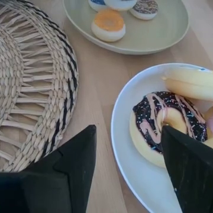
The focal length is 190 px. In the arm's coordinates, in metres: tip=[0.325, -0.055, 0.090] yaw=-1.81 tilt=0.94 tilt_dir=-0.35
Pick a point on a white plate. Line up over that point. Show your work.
White plate: at (123, 142)
Going straight down, the gripper lands at: (103, 177)
Gap right in the picture ≈ 0.019 m
Gap up in the picture ≈ 0.032 m
Picture right, in the arm's axes = (cos(yaw), sin(yaw)) = (cos(-1.81), sin(-1.81)) = (-0.237, -0.972)
Picture up, in the arm's axes = (-sin(yaw), cos(yaw)) = (0.972, -0.237)
Move = gap right * picture right + gap up * picture up = 0.019 * (-0.237, -0.972) + 0.032 * (0.972, -0.237) = (0.027, -0.026) m
Goal = tip + move = (0.325, -0.055) + (0.027, -0.026) = (0.352, -0.081) m
Distance to move = sqrt(0.027^2 + (-0.026)^2) = 0.037 m
Already lined up (within 0.02 m)? 0.037 >= 0.02, so no
